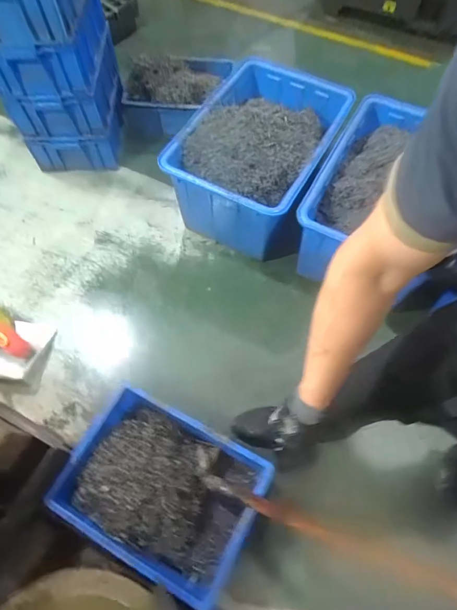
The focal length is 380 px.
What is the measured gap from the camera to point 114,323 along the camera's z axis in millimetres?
1355

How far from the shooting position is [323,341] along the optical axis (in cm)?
47.8

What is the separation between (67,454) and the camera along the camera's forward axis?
97.7cm

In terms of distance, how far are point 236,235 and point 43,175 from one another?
0.867 m

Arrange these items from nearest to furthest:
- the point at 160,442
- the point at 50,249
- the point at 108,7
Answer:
1. the point at 160,442
2. the point at 50,249
3. the point at 108,7

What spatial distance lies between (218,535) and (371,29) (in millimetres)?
2291

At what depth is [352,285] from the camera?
427 millimetres

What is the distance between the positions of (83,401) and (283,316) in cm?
75.6

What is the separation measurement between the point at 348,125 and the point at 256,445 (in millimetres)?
1117

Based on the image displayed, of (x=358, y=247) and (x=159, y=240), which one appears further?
(x=159, y=240)

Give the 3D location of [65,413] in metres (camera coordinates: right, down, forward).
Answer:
(-0.515, 0.345, 1.203)

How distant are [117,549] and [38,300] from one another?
0.846 meters

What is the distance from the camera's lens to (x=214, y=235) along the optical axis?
148.0 centimetres

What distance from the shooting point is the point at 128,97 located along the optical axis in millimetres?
1568

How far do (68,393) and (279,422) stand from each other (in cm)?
90.9

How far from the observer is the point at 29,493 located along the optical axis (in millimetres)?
911

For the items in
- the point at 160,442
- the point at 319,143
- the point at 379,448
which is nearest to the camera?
the point at 160,442

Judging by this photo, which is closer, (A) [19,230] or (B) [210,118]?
(B) [210,118]

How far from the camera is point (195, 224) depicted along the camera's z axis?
4.828 ft

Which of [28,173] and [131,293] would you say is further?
[28,173]

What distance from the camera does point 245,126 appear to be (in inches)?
48.40

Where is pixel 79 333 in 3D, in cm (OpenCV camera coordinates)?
(-53.1, 10.1, 135.3)

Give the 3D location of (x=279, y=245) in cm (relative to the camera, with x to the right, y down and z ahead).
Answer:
(18.5, -21.3, 136.5)
